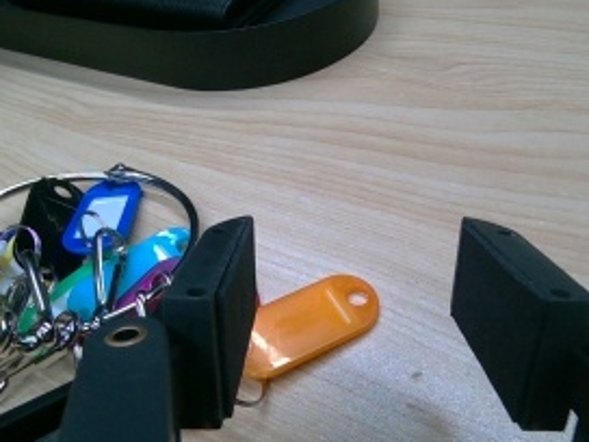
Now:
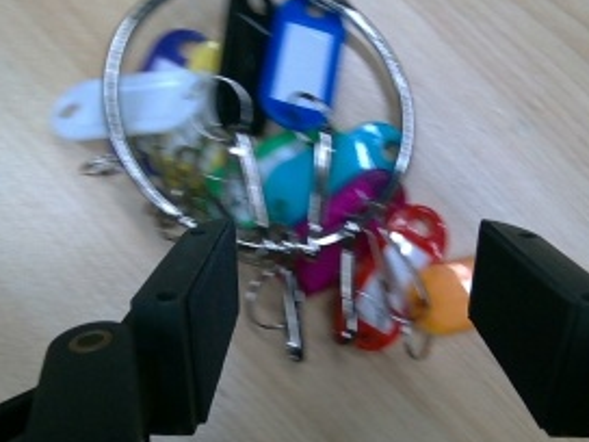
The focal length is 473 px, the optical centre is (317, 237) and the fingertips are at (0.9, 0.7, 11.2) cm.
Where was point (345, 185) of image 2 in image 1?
[143, 277]
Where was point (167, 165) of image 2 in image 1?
out of view
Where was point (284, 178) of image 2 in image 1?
[83, 290]
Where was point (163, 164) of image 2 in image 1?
out of view
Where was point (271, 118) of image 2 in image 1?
[71, 253]
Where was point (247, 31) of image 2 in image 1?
[52, 204]
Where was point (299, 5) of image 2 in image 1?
[104, 187]
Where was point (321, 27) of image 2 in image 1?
[122, 193]
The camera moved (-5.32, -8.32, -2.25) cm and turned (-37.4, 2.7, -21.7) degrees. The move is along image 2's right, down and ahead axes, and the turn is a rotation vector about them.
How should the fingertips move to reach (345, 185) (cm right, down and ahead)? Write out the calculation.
Match in image 1: (143, 277)
Lens distortion: small
Corrected for the turn = (143, 277) rotated by (37.4, -2.7, 21.7) degrees = (138, -160)
Shift in y = -160 − 185 = -345 px
Pixels from centre = -160 − 237 = -397 px
Depth = (focal length × move down − pixels from centre × move ahead) ÷ shift = (473 × (-8.32) − (-397) × (-2.25)) ÷ (-345) = (-3935.36 − 893.25) ÷ (-345) = -4828.61 ÷ (-345) = 14.0 cm
Right of the camera = (x − centre x) × depth ÷ focal length = (345 − 317) × 14.0 ÷ 473 = 0.8 cm
Down from the camera = (y − centre y) × depth ÷ focal length = (185 − 237) × 14.0 ÷ 473 = -1.5 cm
From the fingertips = (right, down, depth) − fingertips = (0.8, -1.5, 14.0) − (0.9, 0.7, 11.2) = (-0.1, -2.2, 2.8) cm
If I closed now, would that point be between the fingertips? no
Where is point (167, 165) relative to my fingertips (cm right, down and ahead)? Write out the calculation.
Match in image 1: out of view, so can't triangulate
Depth ≈ 13.3 cm
Right of the camera = (x − centre x) × depth ÷ focal length = (167 − 317) × 13.3 ÷ 473 = -4.2 cm
Down from the camera = (y − centre y) × depth ÷ focal length = (165 − 237) × 13.3 ÷ 473 = -2.0 cm
From the fingertips = (right, down, depth) − fingertips = (-4.2, -2.0, 13.3) − (0.9, 0.7, 11.2) = (-5.1, -2.7, 2.1) cm
If I closed now, would that point be between the fingertips? no
